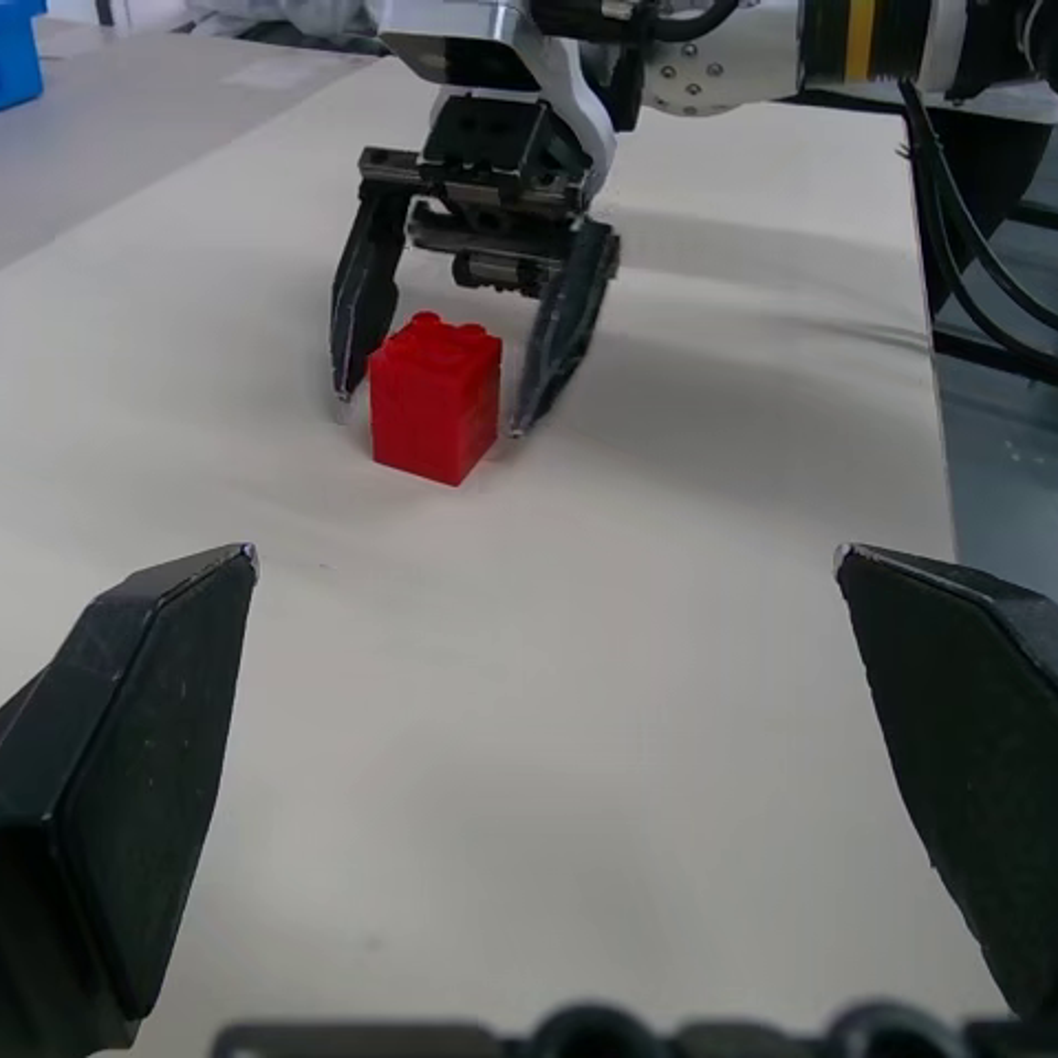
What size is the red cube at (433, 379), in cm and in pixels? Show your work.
Real size ~ 4.9 cm
Endpoints: (428, 476), (437, 315)
Size in the image = sqrt((437 - 428)**2 + (476 - 315)**2) = 161 px
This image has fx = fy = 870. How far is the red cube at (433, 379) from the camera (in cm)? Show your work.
Distance = focal length * real size / size in the image = 870 * 4.9 / 161 = 26.5 cm
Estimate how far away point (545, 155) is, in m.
0.266
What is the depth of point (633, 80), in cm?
29.7
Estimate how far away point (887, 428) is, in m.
0.308
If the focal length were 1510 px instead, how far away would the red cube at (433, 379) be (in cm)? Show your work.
Distance = focal length * real size / size in the image = 1510 * 4.9 / 161 = 46.0 cm
